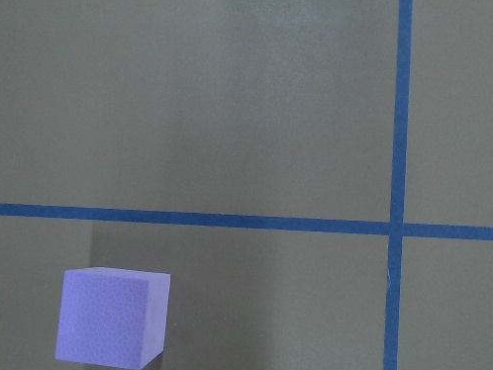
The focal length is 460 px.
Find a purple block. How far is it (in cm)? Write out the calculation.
Location: (112, 322)
Edge pixels: (60, 312), (165, 323)
Span in pixels = √((165 − 60)² + (323 − 312)²) = 106 px
Actual span ≈ 7.7 cm
Depth = focal length × actual span ÷ span in pixels = 460 × 7.7 ÷ 106 = 33.4 cm
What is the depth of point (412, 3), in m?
0.355
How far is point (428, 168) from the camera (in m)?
0.348
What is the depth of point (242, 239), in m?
0.361
